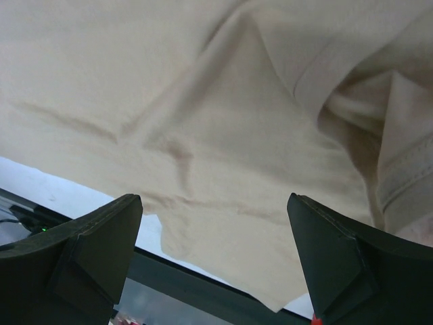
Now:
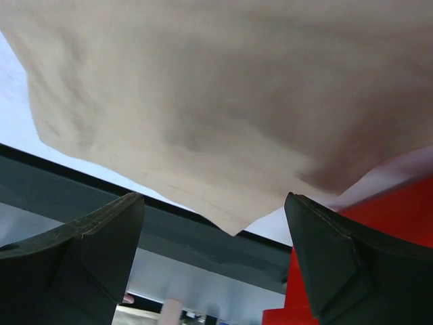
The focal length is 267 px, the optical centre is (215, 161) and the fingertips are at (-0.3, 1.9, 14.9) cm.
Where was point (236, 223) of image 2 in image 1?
[276, 303]
